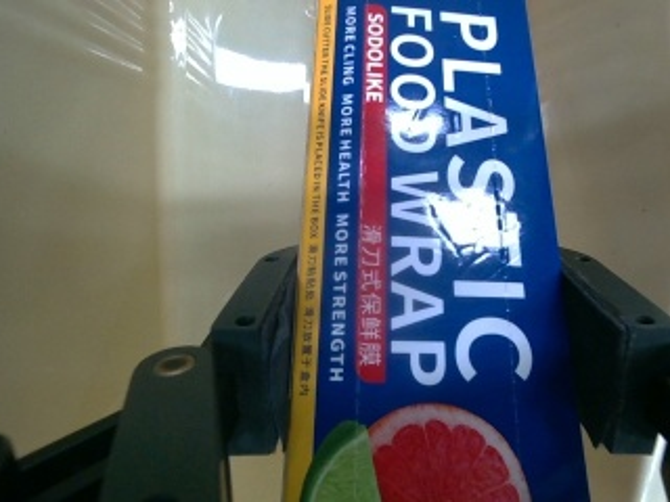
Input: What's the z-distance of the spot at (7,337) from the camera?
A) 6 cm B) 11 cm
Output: B)
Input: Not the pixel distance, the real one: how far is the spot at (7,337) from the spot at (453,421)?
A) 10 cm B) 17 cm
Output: A)
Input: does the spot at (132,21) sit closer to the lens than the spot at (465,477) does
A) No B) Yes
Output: A)
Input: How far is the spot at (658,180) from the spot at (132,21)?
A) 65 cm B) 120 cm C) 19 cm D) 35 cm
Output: C)
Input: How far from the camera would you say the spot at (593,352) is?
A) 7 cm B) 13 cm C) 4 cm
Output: A)
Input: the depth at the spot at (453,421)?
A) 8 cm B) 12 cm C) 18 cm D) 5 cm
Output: A)
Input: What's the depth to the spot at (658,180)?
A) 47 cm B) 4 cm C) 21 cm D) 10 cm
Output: D)
